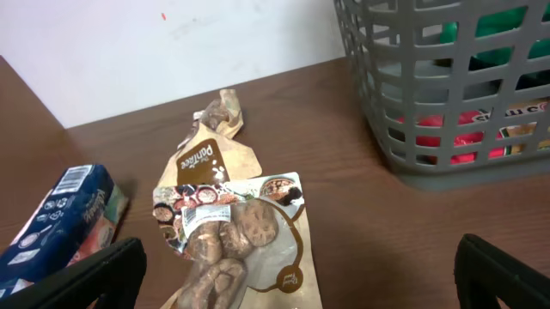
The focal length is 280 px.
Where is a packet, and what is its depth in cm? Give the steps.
Position in the image: (241, 233)
Edges: (176, 250), (310, 239)
Size in pixels = √((310 − 176)² + (250 − 239)²) = 134 px
Actual size ≈ 12.7 cm
Distance = focal length × actual size / size in pixels = 280 × 12.7 / 134 = 26.5 cm
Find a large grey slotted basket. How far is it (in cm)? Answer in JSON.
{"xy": [390, 48], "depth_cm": 18.1}
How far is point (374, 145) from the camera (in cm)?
36.0
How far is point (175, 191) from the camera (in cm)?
28.5
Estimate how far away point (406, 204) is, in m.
0.281
